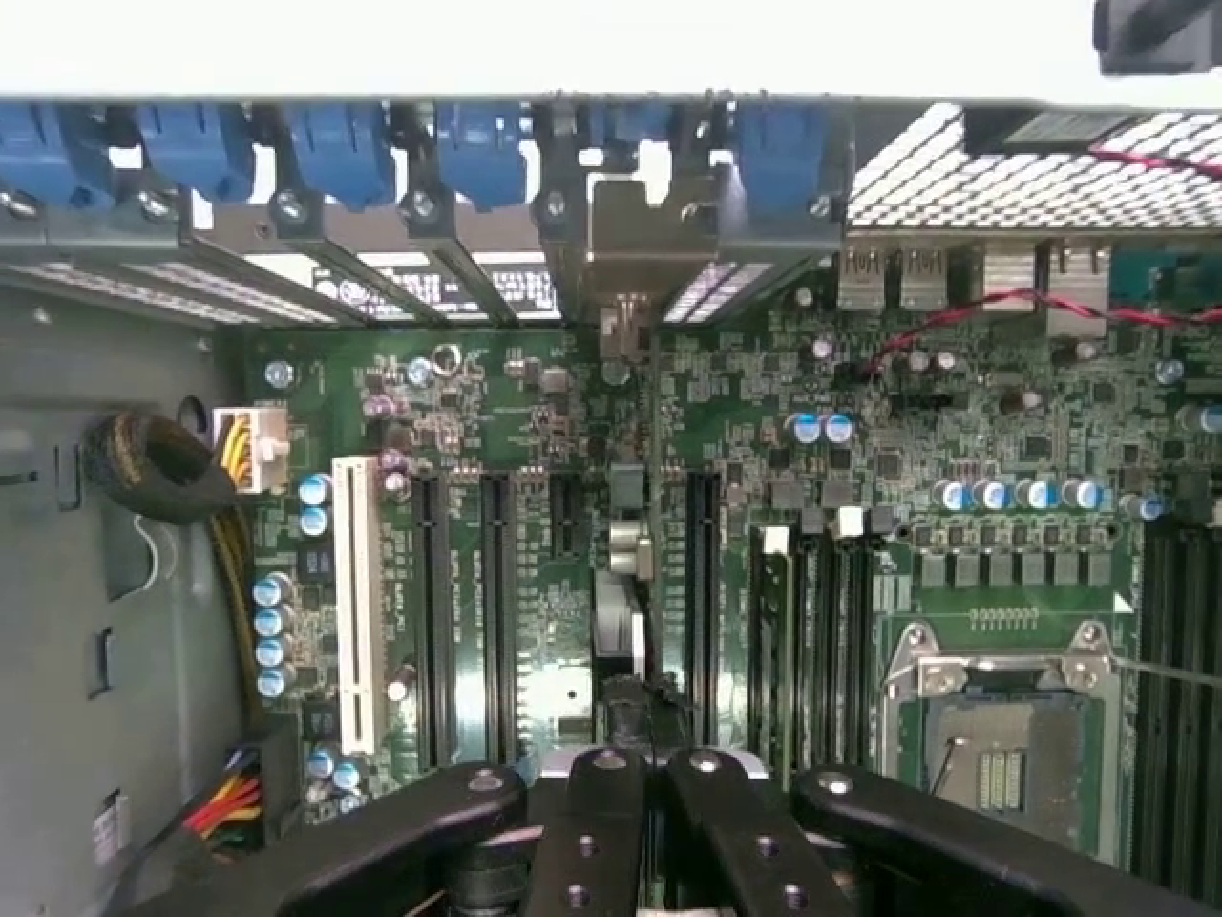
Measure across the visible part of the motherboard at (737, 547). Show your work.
Physical size ≈ 27.4 cm
Edges: (254, 522), (1143, 569)
Apparent size = √((1143 − 254)² + (569 − 522)²) = 890 px
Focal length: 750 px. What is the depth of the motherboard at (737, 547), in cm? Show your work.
Depth = focal length × physical size / apparent size = 750 × 27.4 / 890 = 23.1 cm
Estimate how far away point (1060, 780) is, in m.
0.235
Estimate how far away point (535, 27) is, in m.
0.074
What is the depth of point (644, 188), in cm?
11.5
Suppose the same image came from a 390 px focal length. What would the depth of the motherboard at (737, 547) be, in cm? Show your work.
Depth = focal length × physical size / apparent size = 390 × 27.4 / 890 = 12.0 cm
